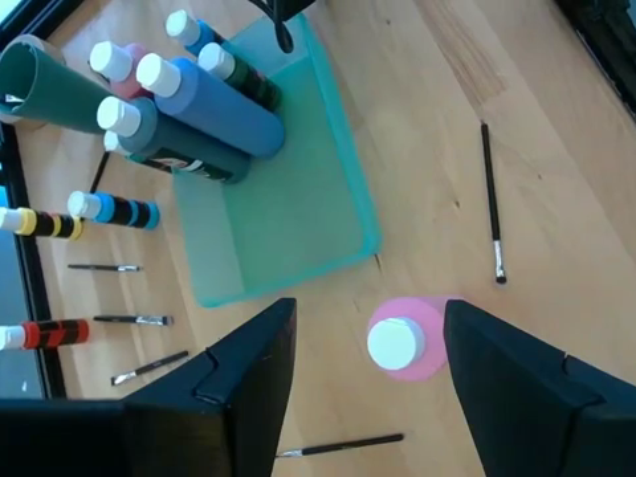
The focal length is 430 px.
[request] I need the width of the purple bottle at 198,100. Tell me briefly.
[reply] The purple bottle at 198,100: about 46 millimetres.
